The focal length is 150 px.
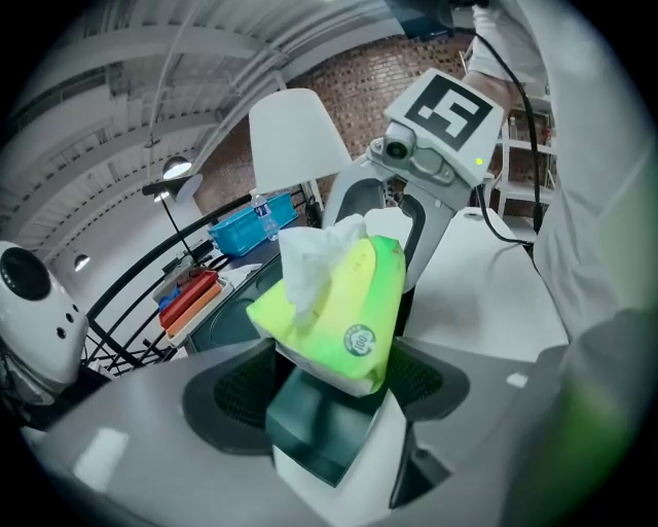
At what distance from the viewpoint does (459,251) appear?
0.935 feet

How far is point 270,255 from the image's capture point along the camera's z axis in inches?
21.26

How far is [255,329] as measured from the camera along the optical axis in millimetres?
178

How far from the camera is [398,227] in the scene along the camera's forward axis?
442mm

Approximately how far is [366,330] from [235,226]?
681 mm

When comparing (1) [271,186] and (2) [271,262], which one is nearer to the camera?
(1) [271,186]

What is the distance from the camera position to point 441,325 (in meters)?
0.182

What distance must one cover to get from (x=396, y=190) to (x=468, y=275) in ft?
0.732

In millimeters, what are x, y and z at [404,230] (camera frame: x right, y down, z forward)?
(221, -94, 422)

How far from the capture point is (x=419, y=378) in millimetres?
54

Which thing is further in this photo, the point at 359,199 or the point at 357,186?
the point at 359,199

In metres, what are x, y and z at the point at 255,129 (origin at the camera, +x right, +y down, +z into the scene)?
(-0.127, -0.230, 0.204)

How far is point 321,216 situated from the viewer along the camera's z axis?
1.226 ft

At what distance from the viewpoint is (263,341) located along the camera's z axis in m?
0.075

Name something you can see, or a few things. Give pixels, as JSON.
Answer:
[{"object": "container", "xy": [307, 422]}, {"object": "pack", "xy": [344, 308]}]

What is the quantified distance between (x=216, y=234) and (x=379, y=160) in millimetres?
750

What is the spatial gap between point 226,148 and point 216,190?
1.480 m

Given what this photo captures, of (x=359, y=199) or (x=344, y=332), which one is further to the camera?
(x=359, y=199)
